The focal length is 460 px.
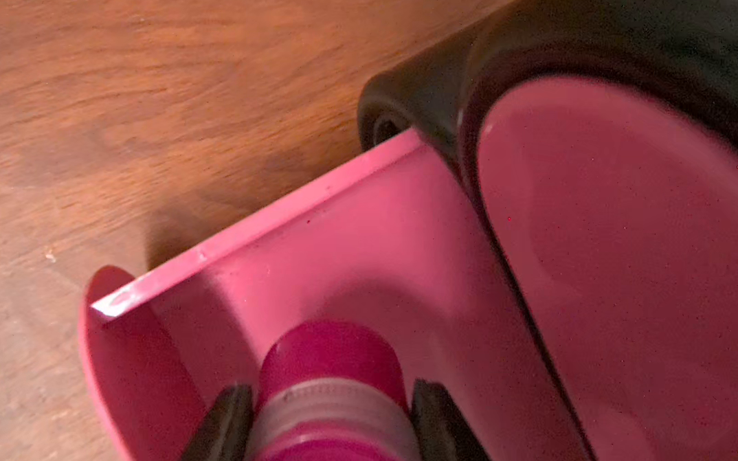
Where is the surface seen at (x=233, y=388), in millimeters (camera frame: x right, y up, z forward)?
(-26, -27, 92)

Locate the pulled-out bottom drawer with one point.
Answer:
(326, 232)

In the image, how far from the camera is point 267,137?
0.443ft

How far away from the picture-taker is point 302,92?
0.136m

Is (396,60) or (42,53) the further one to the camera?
(396,60)

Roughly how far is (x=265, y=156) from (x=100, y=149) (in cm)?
4.5

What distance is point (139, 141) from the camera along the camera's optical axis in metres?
0.125

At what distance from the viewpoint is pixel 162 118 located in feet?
0.412

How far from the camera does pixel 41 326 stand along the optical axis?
0.410ft

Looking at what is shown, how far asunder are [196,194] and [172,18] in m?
0.047

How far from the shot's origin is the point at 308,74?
0.136 meters

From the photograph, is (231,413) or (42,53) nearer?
(231,413)

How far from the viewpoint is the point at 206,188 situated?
13.2 centimetres

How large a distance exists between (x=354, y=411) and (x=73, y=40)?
114 millimetres

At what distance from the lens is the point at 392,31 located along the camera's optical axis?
0.142 m

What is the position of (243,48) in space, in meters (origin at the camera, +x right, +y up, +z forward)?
(-0.037, 0.051, 0.129)

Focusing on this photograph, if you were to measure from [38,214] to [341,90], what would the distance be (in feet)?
0.297
